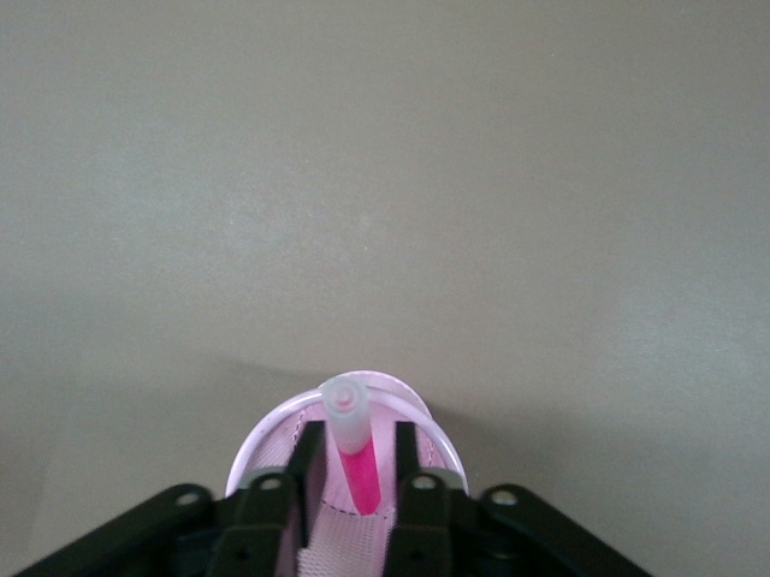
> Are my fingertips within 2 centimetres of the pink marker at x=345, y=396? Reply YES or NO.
NO
